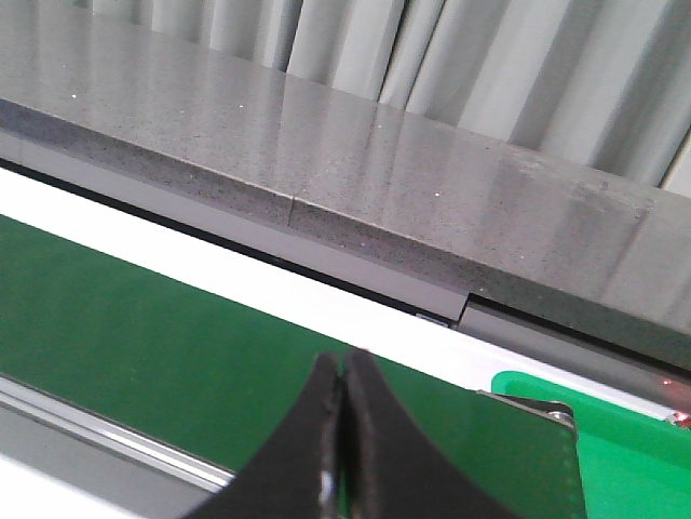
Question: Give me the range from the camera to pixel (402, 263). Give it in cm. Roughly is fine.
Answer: 60 cm

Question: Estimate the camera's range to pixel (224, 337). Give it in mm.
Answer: 405 mm

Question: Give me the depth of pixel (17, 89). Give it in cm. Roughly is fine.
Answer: 67 cm

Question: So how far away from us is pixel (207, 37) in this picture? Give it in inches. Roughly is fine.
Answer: 48 in

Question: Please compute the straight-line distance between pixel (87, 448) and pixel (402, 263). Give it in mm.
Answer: 363 mm

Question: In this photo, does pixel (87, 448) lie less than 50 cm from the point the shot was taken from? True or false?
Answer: true

